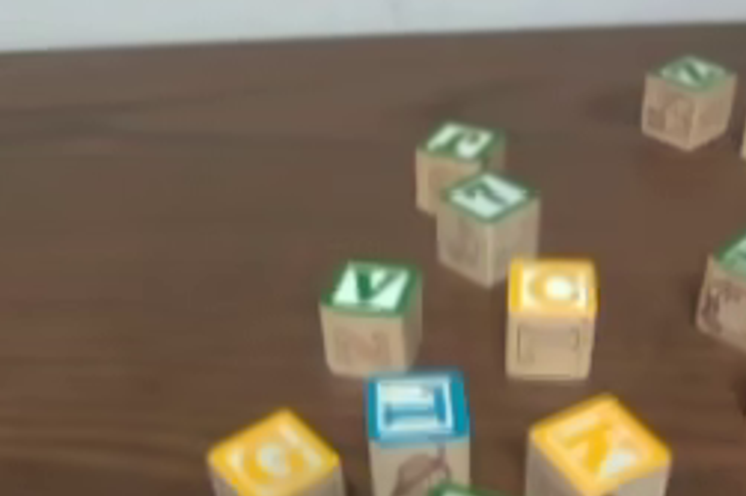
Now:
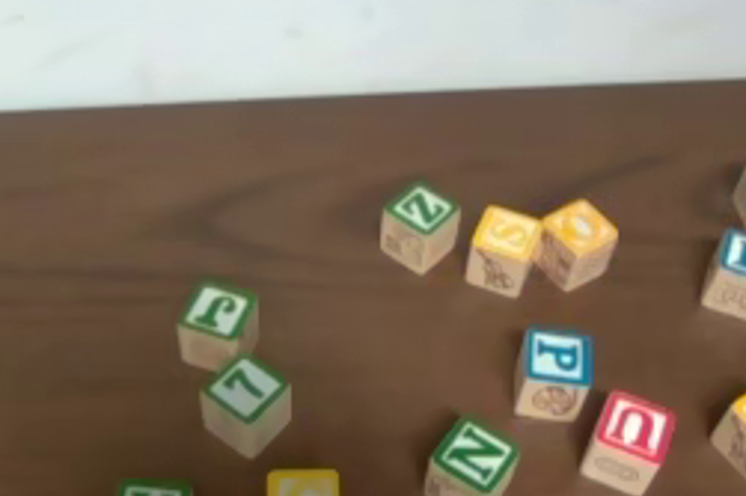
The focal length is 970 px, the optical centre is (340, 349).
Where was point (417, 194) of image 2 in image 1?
[686, 62]
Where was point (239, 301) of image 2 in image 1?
[482, 135]
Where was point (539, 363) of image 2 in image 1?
out of view
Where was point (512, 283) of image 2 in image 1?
out of view
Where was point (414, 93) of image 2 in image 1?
[678, 25]
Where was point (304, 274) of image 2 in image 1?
[555, 150]
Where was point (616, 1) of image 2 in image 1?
out of view
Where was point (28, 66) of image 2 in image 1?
out of view
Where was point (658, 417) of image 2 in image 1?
out of view
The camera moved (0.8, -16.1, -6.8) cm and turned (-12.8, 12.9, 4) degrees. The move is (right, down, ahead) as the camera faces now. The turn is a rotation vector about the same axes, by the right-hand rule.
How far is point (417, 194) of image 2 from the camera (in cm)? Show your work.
Match in image 1: (686, 62)
Lens distortion: small
With the camera's turn undone = (686, 62) rotated by (12.8, -12.9, -4) degrees = (446, -190)
Disparity in y = -190 - 194 = -384 px
Pixels from centre = -190 - 349 = -539 px
Depth = (focal length * move down - pixels from centre * move ahead) / disparity = (970 * (-16.1) - (-539) * (-6.8)) / (-384) = (-15617 - 3665.2) / (-384) = -19282.2 / (-384) = 50.2 cm
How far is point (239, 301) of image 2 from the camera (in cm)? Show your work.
Match in image 1: (482, 135)
Lens distortion: small
With the camera's turn undone = (482, 135) rotated by (12.8, -12.9, -4) degrees = (240, -109)
Disparity in y = -109 - 301 = -410 px
Pixels from centre = -109 - 349 = -458 px
Depth = (focal length * move down - pixels from centre * move ahead) / disparity = (970 * (-16.1) - (-458) * (-6.8)) / (-410) = (-15617 - 3114.4) / (-410) = -18731.4 / (-410) = 45.7 cm
